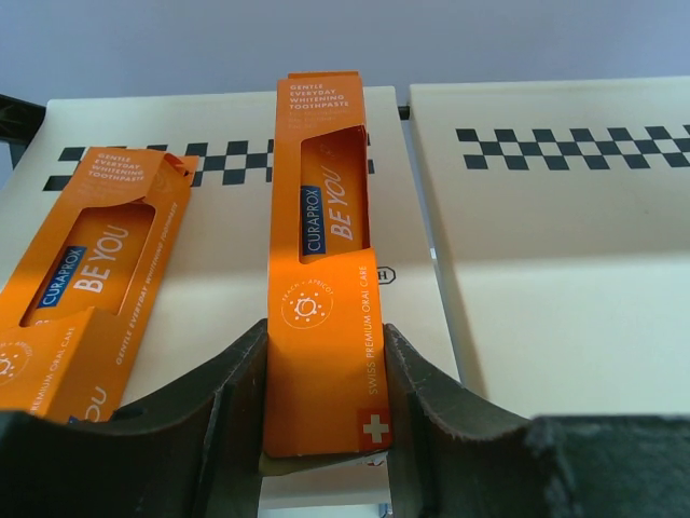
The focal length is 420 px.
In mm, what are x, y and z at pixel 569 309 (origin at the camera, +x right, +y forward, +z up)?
(96, 184, -21)

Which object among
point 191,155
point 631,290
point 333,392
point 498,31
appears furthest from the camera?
point 498,31

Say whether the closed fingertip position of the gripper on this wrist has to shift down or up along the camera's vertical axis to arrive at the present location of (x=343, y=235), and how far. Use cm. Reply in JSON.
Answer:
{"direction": "up", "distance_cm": 3.4}

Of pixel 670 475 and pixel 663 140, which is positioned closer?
pixel 670 475

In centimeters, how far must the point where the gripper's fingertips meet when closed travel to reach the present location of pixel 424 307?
5.3

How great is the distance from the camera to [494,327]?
17.8cm

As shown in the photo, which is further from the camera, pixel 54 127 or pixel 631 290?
pixel 54 127

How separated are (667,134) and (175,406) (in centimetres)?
30.9

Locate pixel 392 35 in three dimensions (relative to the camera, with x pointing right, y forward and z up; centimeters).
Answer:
(3.2, 32.2, 17.5)

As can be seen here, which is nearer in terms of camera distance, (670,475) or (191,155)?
(670,475)

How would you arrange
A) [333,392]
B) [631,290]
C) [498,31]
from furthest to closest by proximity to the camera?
[498,31] → [631,290] → [333,392]

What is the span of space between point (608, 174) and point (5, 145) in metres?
0.356

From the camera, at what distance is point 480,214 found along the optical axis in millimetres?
218

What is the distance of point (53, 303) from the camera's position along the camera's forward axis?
0.154 metres

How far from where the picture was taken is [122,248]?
181mm

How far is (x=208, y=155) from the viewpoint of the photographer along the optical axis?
0.248m

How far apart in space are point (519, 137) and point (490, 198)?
0.193 feet

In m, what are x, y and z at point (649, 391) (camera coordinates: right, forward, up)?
(0.115, 0.161, -0.050)

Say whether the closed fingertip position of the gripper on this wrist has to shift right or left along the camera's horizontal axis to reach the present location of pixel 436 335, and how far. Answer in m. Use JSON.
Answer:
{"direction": "right", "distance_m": 0.043}

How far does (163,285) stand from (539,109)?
0.818 ft

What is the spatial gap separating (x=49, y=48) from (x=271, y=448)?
13.82 inches

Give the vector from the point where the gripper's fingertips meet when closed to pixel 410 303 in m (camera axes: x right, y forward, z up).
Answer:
(0.034, 0.036, 0.006)

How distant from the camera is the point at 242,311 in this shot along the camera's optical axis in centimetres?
18.4

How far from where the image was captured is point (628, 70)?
1.169ft

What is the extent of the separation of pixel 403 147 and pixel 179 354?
6.50 inches

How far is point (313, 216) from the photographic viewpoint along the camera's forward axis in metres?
0.148

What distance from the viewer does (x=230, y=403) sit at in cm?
8.4
